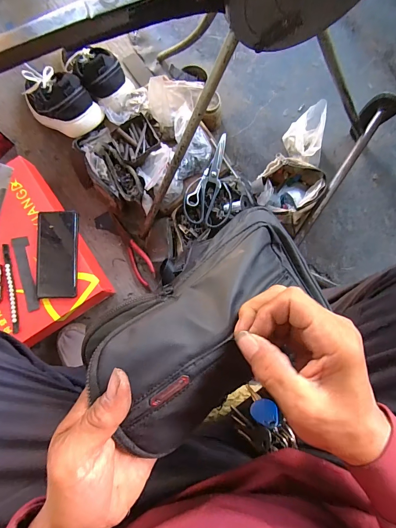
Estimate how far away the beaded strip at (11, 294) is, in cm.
56.6
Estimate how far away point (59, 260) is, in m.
0.584
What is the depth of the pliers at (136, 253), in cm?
67.1
